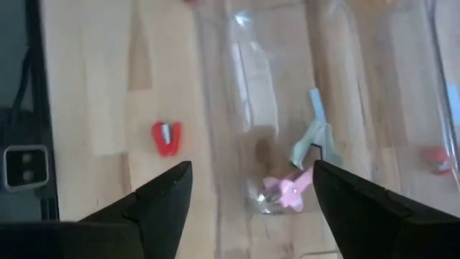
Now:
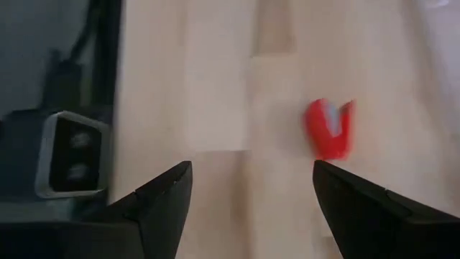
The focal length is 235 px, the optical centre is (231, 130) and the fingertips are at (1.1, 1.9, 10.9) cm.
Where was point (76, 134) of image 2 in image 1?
[23, 155]
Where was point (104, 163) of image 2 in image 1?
[46, 167]
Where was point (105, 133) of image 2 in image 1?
[44, 150]
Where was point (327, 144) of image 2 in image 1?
[165, 148]
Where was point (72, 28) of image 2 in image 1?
[13, 82]
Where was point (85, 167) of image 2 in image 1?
[32, 171]
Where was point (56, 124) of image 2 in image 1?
[6, 156]
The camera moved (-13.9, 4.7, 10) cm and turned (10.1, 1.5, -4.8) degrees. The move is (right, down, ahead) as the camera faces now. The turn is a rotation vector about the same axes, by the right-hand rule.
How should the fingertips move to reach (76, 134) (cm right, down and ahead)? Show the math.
In image 1: (23, 155)
Lens distortion: small
With the camera's turn undone = (23, 155) rotated by (-10.1, -1.5, 4.8) degrees = (2, 180)
Parallax in x = 2 - 76 = -74 px
Pixels from centre = 2 - 231 = -229 px
Depth = (focal length · move right - pixels from centre · move ahead) / parallax = (235 · (-13.9) - (-229) · 10) / (-74) = (-3266.5 - (-2290)) / (-74) = -976.5 / (-74) = 13.2 cm
Right of the camera = (x - centre x) · depth / focal length = (76 - 231) · 13.2 / 235 = -8.7 cm
Down from the camera = (y - centre y) · depth / focal length = (134 - 130) · 13.2 / 235 = 0.2 cm
From the fingertips = (right, down, depth) - fingertips = (-8.7, 0.2, 13.2) - (1.1, 1.9, 10.9) = (-9.8, -1.7, 2.3) cm
Is that point where the fingertips would close? no
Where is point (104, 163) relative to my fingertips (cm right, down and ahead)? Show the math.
In image 1: (46, 167)
Lens distortion: small
With the camera's turn undone = (46, 167) rotated by (-10.1, -1.5, 4.8) degrees = (24, 195)
Parallax in x = 24 - 104 = -80 px
Pixels from centre = 24 - 231 = -207 px
Depth = (focal length · move right - pixels from centre · move ahead) / parallax = (235 · (-13.9) - (-207) · 10) / (-80) = (-3266.5 - (-2070)) / (-80) = -1196.5 / (-80) = 15.0 cm
Right of the camera = (x - centre x) · depth / focal length = (104 - 231) · 15.0 / 235 = -8.1 cm
Down from the camera = (y - centre y) · depth / focal length = (163 - 130) · 15.0 / 235 = 2.1 cm
From the fingertips = (right, down, depth) - fingertips = (-8.1, 2.1, 15.0) - (1.1, 1.9, 10.9) = (-9.2, 0.2, 4.1) cm
Is that point where the fingertips would close? no
